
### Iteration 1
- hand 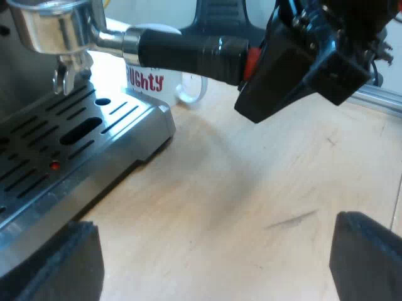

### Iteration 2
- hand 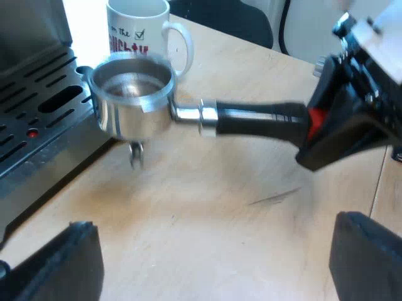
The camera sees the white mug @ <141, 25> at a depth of 48 cm.
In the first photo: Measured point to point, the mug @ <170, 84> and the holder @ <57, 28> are 26 cm apart.
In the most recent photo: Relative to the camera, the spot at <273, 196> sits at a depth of 41 cm.
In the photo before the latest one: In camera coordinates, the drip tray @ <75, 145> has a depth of 39 cm.
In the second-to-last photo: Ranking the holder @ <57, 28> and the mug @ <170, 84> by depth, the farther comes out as the mug.
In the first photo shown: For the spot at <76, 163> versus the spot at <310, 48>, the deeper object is the spot at <76, 163>.
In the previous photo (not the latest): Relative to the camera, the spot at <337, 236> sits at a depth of 12 cm.
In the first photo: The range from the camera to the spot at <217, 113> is 56 cm.
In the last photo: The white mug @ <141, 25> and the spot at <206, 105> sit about 24 cm from each other.
